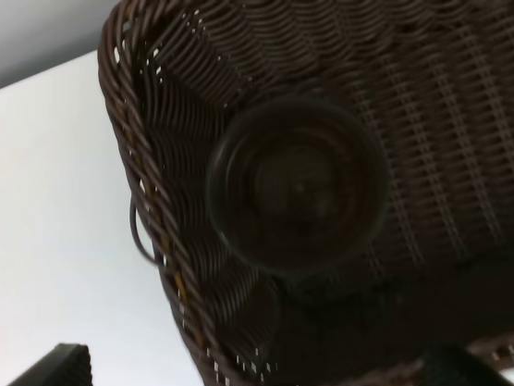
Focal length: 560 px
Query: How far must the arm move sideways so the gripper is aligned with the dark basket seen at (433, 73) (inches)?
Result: 3.9in right.
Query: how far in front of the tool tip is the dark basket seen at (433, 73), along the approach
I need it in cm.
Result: 20.0cm from the fingertips.
